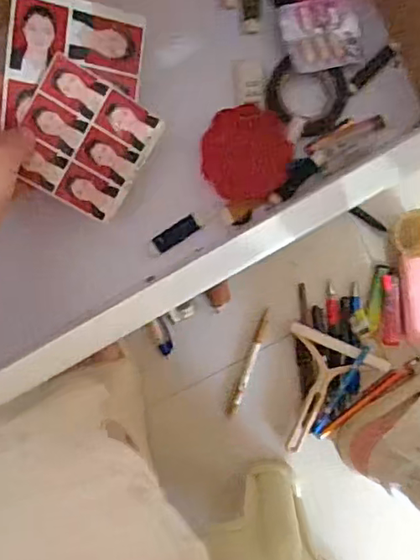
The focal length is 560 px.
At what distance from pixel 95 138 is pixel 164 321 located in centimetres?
28.0

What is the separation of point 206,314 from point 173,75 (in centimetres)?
27.6

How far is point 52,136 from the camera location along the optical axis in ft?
1.314

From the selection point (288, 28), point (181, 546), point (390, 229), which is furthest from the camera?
point (390, 229)

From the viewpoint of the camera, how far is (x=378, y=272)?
0.636 m

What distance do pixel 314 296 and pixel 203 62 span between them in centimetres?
30.0

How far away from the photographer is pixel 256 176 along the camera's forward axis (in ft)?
1.446

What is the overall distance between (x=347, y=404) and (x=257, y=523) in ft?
0.587

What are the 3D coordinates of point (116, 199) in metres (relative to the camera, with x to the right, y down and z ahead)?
(-0.069, -0.059, 0.421)

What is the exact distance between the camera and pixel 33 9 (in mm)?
388

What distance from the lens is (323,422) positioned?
25.73 inches

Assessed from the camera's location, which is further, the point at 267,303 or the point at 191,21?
the point at 267,303

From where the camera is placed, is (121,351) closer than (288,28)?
No

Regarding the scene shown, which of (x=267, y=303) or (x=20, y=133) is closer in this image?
(x=20, y=133)

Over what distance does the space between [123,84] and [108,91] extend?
0.58 inches

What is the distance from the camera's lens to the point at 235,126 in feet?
1.425

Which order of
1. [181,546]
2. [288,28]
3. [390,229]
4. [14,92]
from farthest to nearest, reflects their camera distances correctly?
[390,229] > [288,28] > [14,92] > [181,546]

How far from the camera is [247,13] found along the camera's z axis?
0.453m

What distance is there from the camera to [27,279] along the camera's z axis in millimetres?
653

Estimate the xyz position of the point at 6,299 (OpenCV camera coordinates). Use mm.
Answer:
(-230, 23, 651)

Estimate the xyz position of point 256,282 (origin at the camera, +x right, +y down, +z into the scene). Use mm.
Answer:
(54, 4, 633)

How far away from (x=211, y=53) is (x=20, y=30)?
5.73 inches

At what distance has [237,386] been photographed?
657 millimetres
